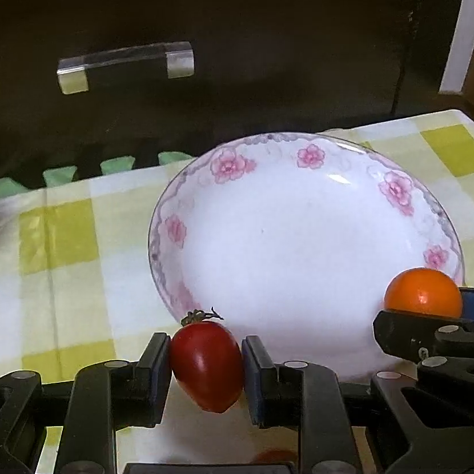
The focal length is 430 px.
Pushing the red tomato at (207, 365) to the green-checked cloth at (39, 280) moves it, in depth from the camera, farther
Considering only the image's vertical axis, the way the green-checked cloth at (39, 280) lies from the red tomato at (207, 365) is up.
For the red tomato at (207, 365) versus the flowered white plate at (289, 233) in the camera frame, the vertical direction is down.
Carrying the red tomato at (207, 365) to the flowered white plate at (289, 233) means a horizontal move to the right in the frame.
direction to move the red tomato at (207, 365) to reach the green-checked cloth at (39, 280), left or right: left
toward the red tomato at (207, 365), the camera-relative depth direction for the flowered white plate at (289, 233): closer
